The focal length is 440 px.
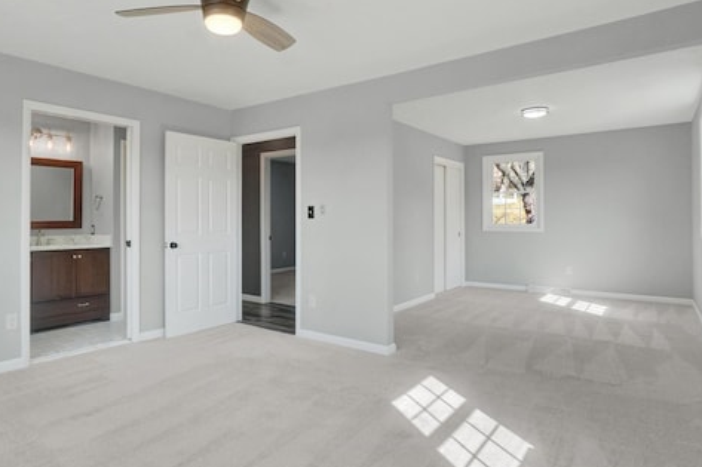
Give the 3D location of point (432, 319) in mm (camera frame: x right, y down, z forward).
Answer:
(939, 1004, 5356)

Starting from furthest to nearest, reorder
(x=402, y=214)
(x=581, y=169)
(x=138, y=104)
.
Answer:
(x=581, y=169), (x=402, y=214), (x=138, y=104)

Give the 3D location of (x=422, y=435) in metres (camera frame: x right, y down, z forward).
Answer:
(0.38, 1.11, 2.54)

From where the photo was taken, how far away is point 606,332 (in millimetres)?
4864

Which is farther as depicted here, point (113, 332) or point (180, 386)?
point (113, 332)

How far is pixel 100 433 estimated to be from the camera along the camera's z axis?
238 cm

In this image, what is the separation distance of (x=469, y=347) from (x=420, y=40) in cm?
274

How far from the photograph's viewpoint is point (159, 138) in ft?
14.1

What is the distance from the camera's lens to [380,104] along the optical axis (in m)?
4.03

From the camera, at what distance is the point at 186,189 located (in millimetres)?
4477

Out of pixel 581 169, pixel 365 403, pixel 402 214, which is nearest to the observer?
pixel 365 403

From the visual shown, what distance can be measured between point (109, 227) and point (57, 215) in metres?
0.62

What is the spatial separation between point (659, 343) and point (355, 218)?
312 cm

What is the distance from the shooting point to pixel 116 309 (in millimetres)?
4994

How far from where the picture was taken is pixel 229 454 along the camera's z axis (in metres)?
2.24

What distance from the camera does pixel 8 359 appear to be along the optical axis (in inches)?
128

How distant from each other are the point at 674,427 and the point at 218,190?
4.24 metres

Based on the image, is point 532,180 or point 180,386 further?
point 532,180

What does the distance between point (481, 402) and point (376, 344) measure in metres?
1.23

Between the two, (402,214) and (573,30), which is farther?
(402,214)

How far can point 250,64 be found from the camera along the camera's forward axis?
3574mm

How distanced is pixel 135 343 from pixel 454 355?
2962mm

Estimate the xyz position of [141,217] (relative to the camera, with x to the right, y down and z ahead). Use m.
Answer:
(-2.06, -0.16, 4.15)
